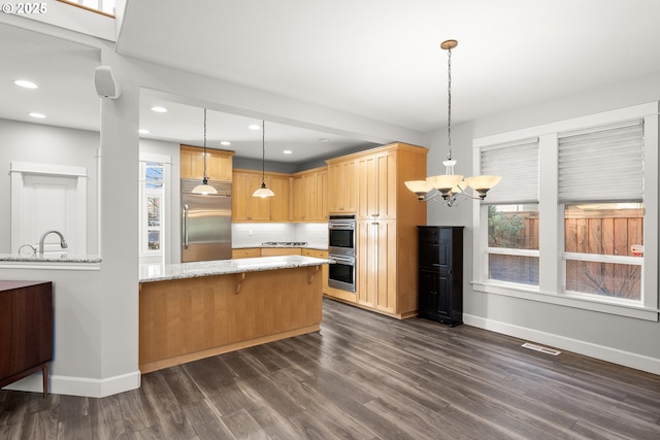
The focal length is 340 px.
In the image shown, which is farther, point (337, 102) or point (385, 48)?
point (337, 102)

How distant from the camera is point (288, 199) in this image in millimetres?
7680

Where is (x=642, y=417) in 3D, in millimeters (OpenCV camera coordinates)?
(2199, 1391, 2396)

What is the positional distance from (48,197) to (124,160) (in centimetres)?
314

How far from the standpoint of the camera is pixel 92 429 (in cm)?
223

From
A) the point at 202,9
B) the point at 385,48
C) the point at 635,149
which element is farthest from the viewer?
the point at 635,149

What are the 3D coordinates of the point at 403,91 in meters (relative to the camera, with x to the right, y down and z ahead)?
(0.76, -1.34, 3.54)

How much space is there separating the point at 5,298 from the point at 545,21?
4.14 m

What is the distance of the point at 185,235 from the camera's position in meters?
5.76

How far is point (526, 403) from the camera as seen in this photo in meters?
2.59

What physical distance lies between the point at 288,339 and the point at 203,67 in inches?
117

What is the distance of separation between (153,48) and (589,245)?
4592mm

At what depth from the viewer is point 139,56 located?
110 inches

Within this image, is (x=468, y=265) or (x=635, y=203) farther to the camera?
(x=468, y=265)

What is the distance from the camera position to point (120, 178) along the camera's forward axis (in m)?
2.71

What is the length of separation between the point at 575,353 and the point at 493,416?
186 cm

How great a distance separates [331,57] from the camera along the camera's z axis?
9.21 ft

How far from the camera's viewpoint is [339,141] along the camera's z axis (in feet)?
18.7

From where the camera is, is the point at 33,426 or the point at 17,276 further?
the point at 17,276

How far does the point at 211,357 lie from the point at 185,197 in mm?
3192

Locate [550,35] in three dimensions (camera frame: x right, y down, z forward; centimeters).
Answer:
(159, -133, 247)

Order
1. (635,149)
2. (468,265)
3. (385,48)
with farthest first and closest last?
(468,265)
(635,149)
(385,48)

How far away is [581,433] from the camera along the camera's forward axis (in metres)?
2.21
